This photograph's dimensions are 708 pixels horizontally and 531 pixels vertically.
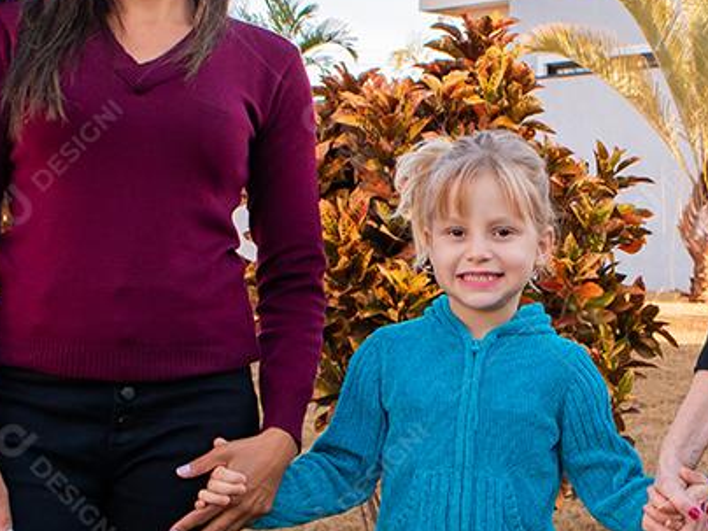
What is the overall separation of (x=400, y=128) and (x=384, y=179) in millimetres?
184

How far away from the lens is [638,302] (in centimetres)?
555

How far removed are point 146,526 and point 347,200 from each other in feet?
9.40

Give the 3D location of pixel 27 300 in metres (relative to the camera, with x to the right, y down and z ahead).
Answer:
(-0.53, 0.06, 2.67)

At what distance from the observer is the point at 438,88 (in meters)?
5.50

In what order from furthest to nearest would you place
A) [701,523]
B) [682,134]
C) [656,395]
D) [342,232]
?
[682,134], [656,395], [342,232], [701,523]

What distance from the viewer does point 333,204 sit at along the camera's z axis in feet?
17.7

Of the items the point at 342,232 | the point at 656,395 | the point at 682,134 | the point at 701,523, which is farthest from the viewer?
the point at 682,134

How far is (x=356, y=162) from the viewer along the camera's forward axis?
18.2 ft

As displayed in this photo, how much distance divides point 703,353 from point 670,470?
23 cm

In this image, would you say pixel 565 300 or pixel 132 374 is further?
pixel 565 300

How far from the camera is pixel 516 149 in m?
2.99

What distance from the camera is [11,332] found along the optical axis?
2690 millimetres

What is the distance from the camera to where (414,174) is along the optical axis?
3.04m

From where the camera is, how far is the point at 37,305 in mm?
2659

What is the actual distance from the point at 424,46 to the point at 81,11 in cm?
319

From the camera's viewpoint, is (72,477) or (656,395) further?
(656,395)

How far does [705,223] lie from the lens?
733 inches

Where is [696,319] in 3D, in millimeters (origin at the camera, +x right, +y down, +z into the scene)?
(3487, 550, 15892)

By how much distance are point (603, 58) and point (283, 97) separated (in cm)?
1681

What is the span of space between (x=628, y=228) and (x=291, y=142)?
2916 mm

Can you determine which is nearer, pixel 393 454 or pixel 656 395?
pixel 393 454

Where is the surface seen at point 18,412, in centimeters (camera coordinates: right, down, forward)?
(-55, 24, 267)
